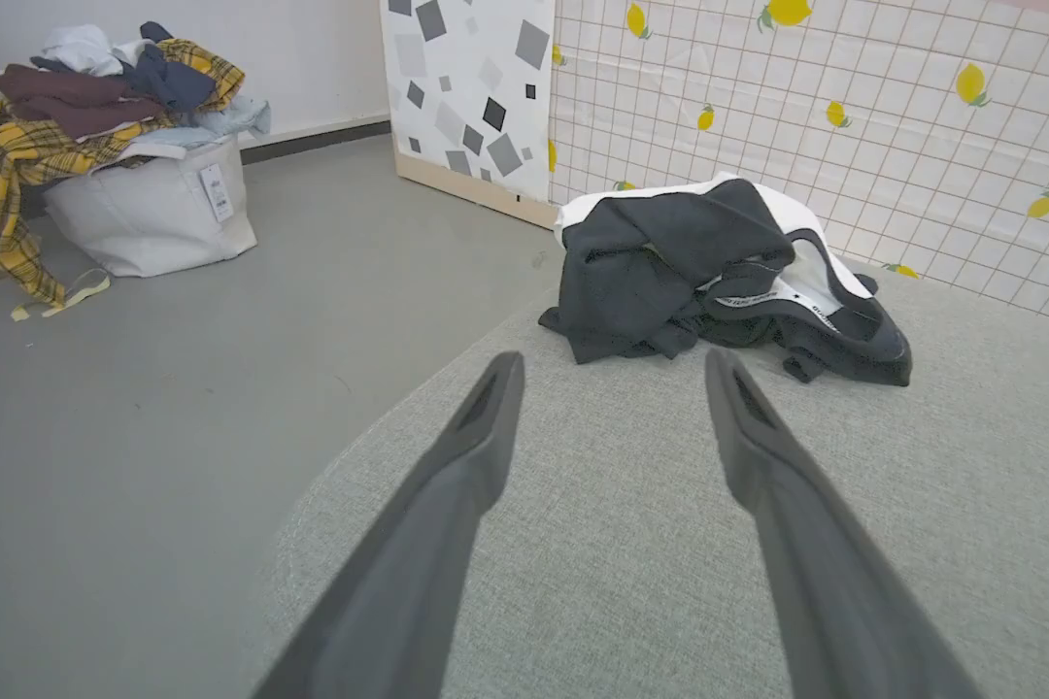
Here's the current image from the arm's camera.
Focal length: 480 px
[INFO] the laundry bag overall length: 378 mm
[INFO] breadth of the laundry bag: 238 mm
